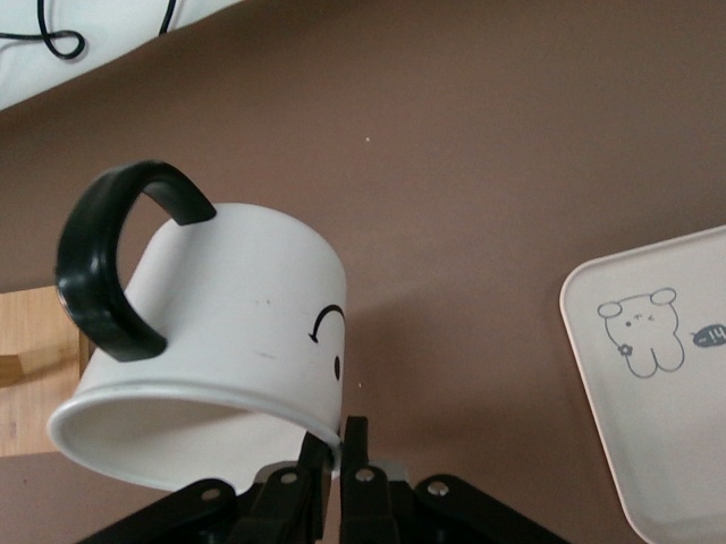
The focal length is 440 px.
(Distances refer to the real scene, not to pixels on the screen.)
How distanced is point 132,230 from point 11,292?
14.2cm

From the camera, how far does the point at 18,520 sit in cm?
42.0

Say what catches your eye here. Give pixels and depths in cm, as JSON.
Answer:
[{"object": "cup", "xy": [227, 307], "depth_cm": 12.8}]

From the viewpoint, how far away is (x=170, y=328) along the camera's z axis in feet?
0.399

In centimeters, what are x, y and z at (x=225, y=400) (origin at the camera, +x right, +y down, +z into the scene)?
(-3.6, 3.2, 11.3)

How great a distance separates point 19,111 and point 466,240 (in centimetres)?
50.1

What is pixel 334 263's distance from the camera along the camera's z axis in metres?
0.171

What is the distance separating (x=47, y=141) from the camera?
0.469m

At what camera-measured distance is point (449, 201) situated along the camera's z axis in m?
0.382

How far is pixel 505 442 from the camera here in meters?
0.351

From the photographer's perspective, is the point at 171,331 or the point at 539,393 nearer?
the point at 171,331

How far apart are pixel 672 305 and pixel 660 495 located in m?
0.143

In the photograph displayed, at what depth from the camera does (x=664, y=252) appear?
34.4cm

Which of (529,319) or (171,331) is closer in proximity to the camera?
(171,331)

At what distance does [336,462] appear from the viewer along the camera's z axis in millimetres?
146

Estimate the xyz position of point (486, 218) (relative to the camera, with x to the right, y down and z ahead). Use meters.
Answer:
(0.102, -0.050, 0.375)

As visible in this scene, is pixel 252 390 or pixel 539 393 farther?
pixel 539 393

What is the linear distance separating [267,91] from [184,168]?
0.367ft
